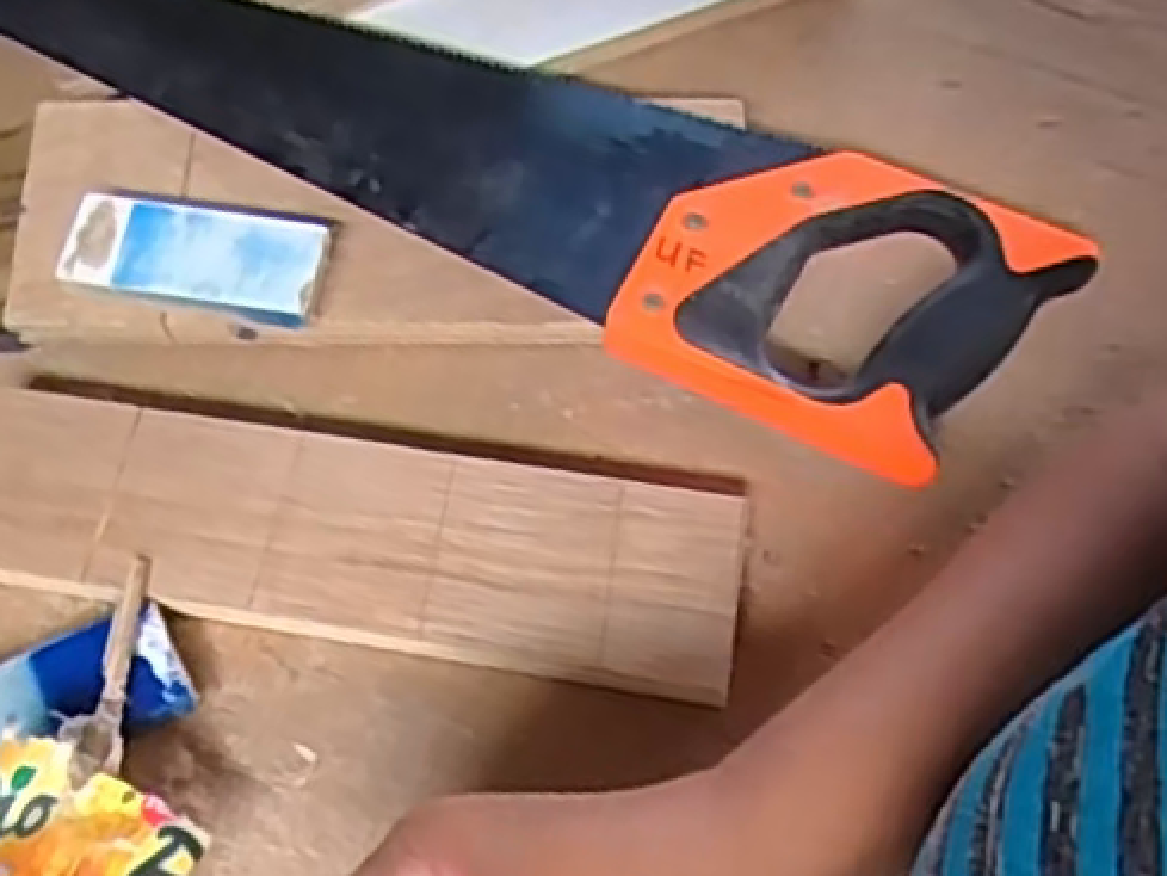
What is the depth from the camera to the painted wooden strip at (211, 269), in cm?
49.4
